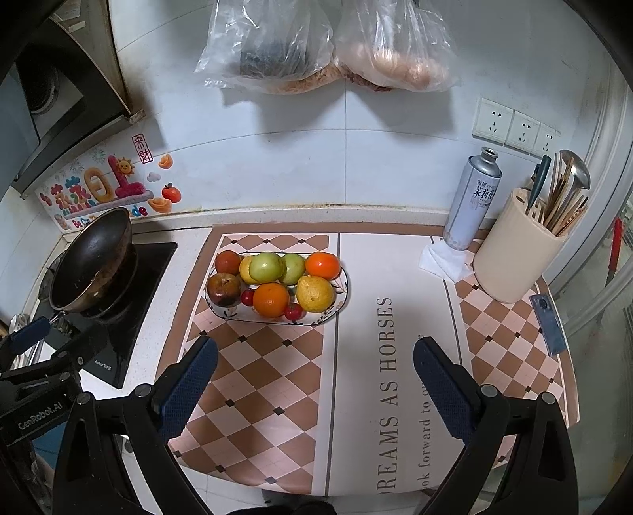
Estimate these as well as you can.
Less than 20 inches from the camera: is that where the point at (415, 443) is?

yes

How far into the scene is the point at (163, 384), counting from the camera? No need to be exact.

Estimated at 3 inches.

Please report the distance between the lens and the point at (160, 176). No need to be exact.

I'd say 19 inches.

